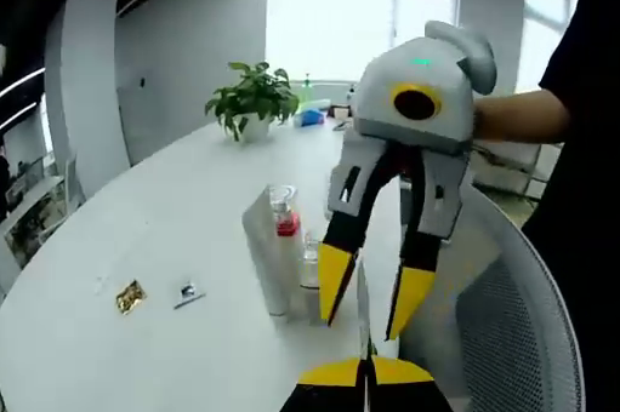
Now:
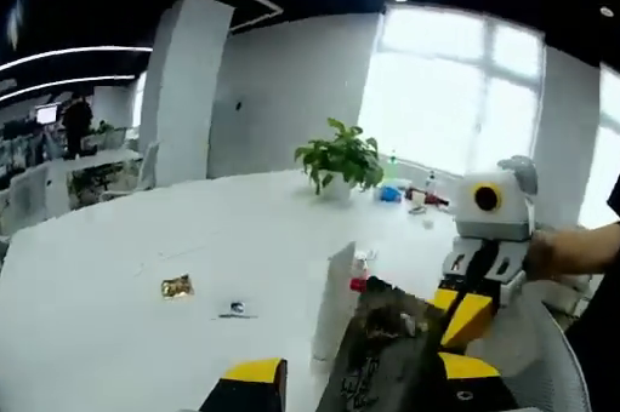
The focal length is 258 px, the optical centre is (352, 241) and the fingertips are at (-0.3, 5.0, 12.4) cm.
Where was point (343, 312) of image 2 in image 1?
[280, 261]
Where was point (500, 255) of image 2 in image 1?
[429, 178]
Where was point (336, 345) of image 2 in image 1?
[288, 298]
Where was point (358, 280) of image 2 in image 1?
[285, 225]
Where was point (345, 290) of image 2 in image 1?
[274, 238]
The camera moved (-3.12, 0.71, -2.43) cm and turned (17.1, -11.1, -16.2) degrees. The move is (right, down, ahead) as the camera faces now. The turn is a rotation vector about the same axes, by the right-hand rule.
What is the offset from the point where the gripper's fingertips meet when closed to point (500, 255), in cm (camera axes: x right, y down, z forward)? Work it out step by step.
Match in image 1: (429, 178)
Lens distortion: too large to triangulate
Estimated depth ≈ 20.2 cm
Right of the camera ≈ 13.1 cm
Down from the camera ≈ 1.2 cm
Offset = (right, down, depth) - fingertips = (13.1, 1.2, 20.2) - (-0.3, 5.0, 12.4) = (13.4, -3.8, 7.8) cm
Between the fingers? no
